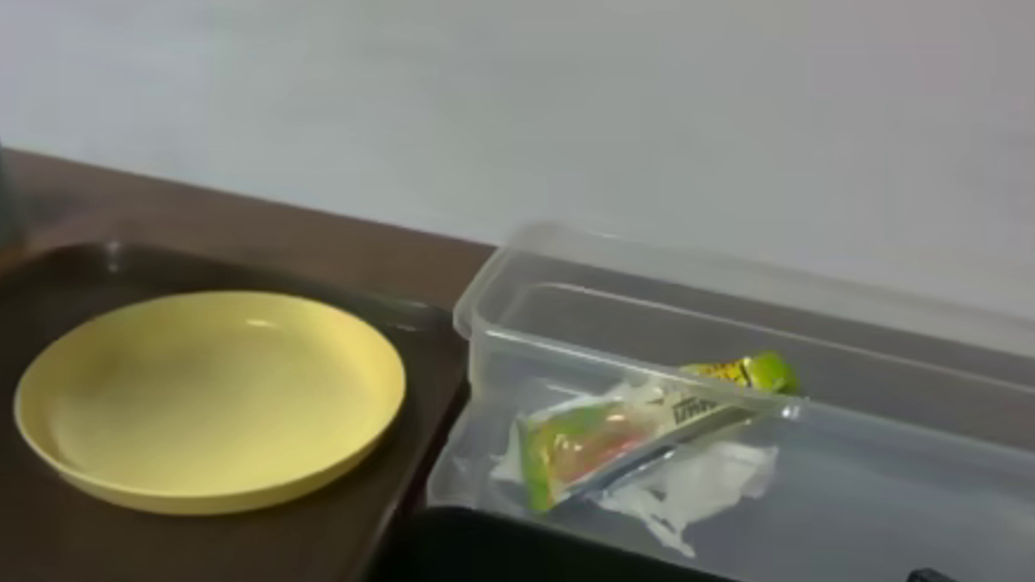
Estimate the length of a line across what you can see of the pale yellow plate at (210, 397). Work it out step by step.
Actual span ≈ 18.2 cm
Edges: (15, 403), (402, 403)
Apparent span = 402 − 15 = 387 px
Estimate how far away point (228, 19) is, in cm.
59.1
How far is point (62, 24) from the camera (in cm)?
62.8
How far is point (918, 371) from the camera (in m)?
0.37
